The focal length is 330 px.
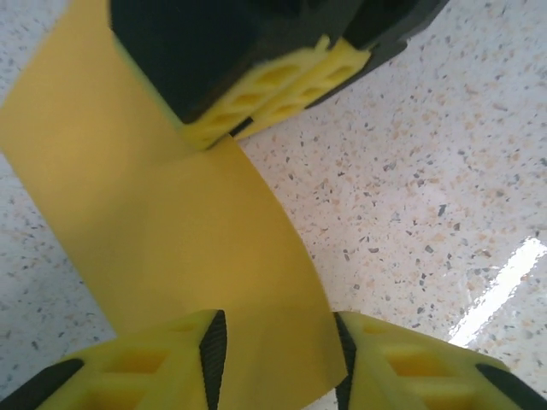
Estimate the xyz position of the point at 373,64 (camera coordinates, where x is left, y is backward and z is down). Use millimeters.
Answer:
(-32, -104, -44)

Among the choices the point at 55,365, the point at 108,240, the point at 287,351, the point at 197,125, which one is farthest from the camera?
the point at 108,240

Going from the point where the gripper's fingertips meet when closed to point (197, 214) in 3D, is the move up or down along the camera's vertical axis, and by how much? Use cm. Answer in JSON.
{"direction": "up", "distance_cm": 3.0}

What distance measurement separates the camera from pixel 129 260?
0.145m

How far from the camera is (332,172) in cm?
15.0

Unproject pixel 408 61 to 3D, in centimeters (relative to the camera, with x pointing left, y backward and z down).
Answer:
(-6.4, -15.6, -6.8)

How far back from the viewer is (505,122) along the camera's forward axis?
0.481 feet

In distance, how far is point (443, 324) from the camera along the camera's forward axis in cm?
13.4

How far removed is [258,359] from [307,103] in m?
0.099

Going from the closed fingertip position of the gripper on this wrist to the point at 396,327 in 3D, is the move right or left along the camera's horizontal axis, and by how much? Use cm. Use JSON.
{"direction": "right", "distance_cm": 2.8}

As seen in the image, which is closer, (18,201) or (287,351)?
(287,351)

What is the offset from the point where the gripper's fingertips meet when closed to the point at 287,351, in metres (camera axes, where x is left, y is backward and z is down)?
(-0.004, -0.035, 0.023)

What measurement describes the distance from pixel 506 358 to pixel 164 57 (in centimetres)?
15.9

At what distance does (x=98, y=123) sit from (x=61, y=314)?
0.089 metres

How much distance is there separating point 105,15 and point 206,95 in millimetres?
126

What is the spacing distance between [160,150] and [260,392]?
10.6 cm

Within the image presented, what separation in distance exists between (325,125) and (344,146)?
0.043 feet

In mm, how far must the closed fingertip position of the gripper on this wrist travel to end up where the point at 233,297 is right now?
43

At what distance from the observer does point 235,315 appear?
132 millimetres

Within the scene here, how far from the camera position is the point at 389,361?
6.7 centimetres

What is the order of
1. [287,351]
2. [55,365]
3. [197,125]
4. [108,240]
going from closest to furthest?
1. [55,365]
2. [197,125]
3. [287,351]
4. [108,240]

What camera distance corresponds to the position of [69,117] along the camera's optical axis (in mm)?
157

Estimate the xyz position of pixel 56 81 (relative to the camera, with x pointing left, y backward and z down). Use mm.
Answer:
(106, -160, -60)

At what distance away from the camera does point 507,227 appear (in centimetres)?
13.8

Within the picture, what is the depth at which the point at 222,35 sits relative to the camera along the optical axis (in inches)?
2.43

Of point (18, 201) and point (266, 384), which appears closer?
point (266, 384)
